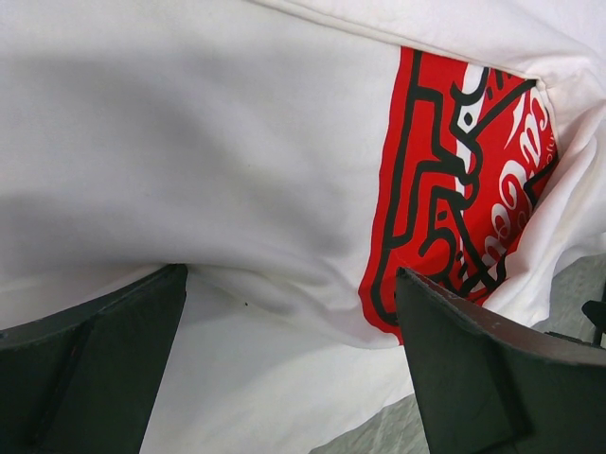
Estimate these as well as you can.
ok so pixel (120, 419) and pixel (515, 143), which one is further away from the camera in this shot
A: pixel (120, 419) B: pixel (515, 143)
B
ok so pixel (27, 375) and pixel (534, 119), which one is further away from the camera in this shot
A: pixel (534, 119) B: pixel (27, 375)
A
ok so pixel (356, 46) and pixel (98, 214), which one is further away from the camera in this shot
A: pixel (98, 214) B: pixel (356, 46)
B
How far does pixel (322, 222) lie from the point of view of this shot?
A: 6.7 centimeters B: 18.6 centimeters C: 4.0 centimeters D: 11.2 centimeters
B
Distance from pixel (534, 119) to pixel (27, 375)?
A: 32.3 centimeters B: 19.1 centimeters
A
